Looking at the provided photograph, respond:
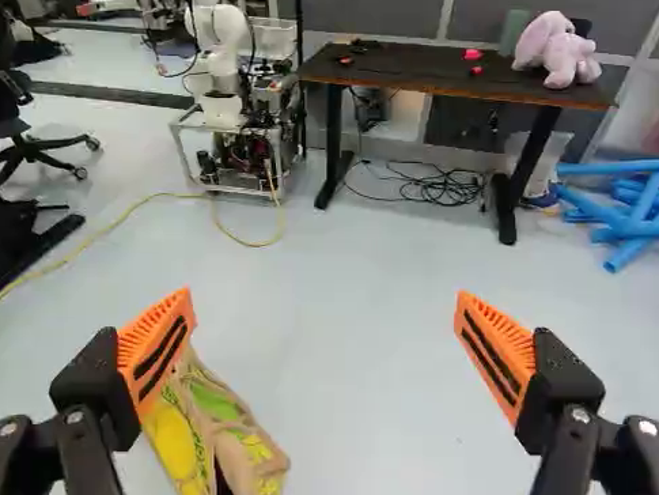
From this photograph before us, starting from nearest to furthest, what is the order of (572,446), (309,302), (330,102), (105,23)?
1. (572,446)
2. (309,302)
3. (330,102)
4. (105,23)

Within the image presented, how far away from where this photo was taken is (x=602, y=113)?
146.4cm

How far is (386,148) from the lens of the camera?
1864mm

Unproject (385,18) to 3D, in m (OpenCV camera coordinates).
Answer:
(0.257, -1.058, 1.447)

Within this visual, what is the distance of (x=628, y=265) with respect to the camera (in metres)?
1.342

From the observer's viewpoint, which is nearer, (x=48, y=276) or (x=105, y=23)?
(x=48, y=276)

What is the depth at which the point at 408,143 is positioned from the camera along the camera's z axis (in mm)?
1804

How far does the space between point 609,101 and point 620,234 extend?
654 mm

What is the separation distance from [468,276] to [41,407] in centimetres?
147.7

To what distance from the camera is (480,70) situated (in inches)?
44.85

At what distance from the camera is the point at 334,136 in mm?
1516

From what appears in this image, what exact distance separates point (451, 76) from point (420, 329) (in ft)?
2.972

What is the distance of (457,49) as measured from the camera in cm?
140.4

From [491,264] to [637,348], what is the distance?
0.522m

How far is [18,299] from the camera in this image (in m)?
1.203

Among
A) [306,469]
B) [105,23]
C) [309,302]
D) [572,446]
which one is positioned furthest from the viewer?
[105,23]

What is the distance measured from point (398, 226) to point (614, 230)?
896 mm

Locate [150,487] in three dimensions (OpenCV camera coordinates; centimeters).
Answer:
(-44.5, 59.5, 81.6)

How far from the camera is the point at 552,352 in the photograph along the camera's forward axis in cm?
13.2

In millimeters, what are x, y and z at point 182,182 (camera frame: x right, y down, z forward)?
(-811, -356, 1769)

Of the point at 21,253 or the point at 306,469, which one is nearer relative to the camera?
the point at 306,469

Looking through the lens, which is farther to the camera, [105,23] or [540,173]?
[105,23]

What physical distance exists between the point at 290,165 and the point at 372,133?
0.528 meters
